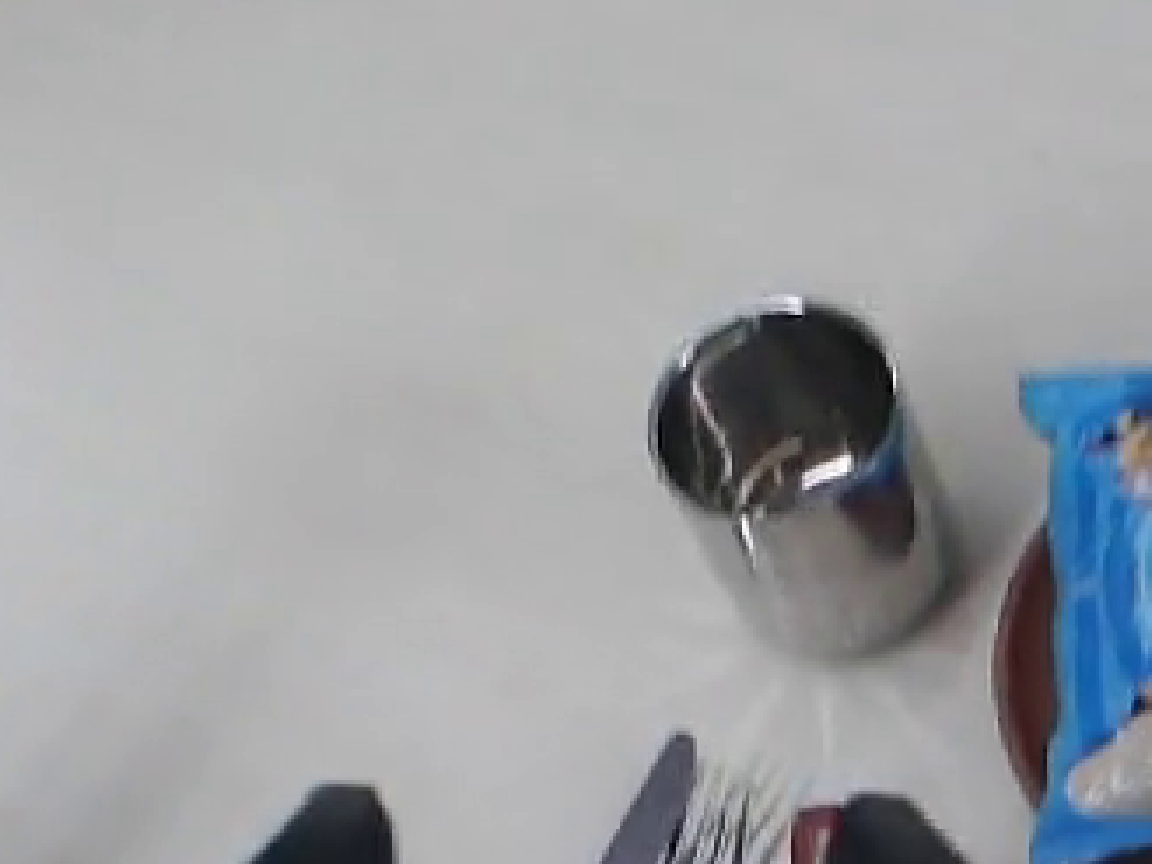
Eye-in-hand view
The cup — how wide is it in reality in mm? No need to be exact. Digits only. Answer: 61
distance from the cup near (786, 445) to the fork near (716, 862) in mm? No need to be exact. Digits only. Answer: 114
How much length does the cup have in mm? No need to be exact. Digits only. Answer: 101
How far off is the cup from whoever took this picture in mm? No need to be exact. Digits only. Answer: 463
